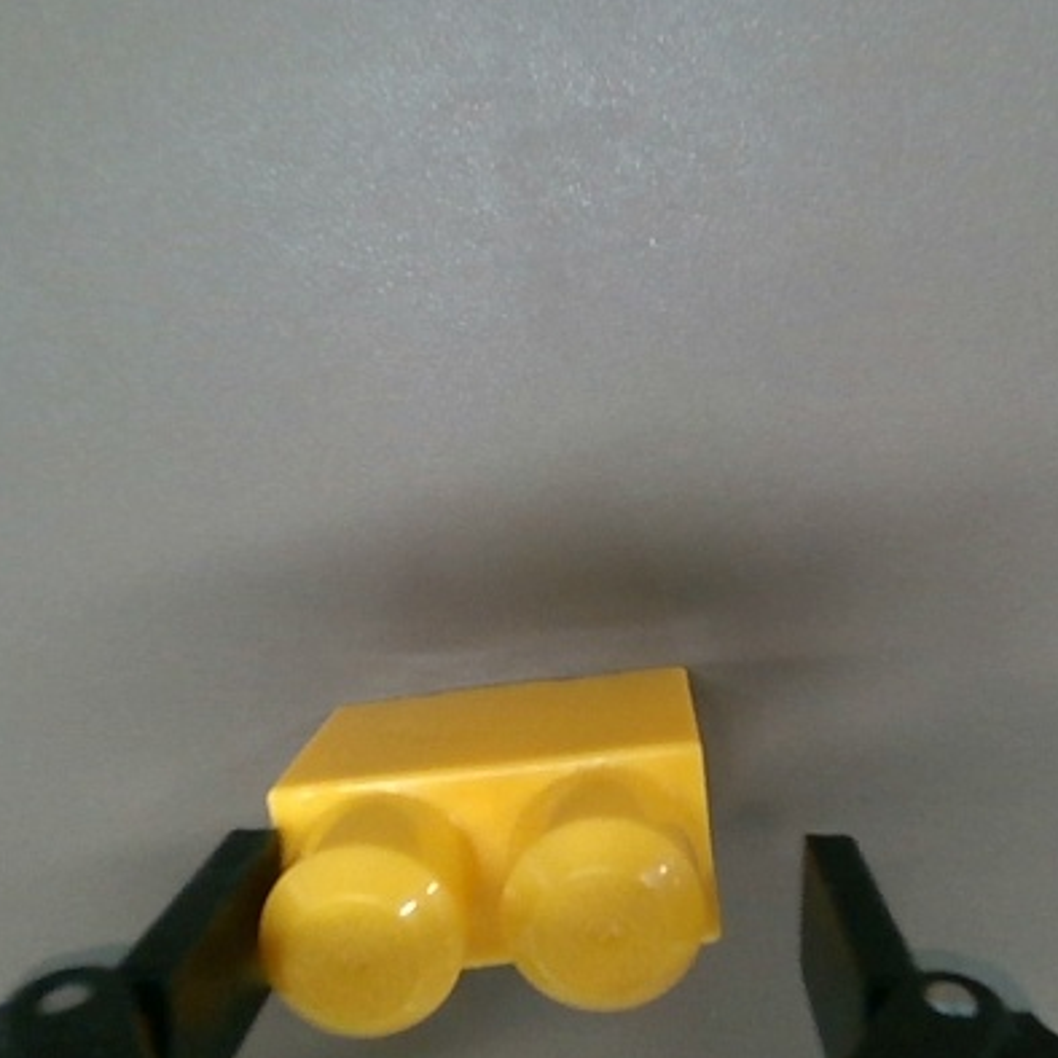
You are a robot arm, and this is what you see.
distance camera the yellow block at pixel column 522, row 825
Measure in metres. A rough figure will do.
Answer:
The depth is 0.14 metres.
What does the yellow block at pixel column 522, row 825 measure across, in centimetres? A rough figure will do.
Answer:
roughly 6 centimetres
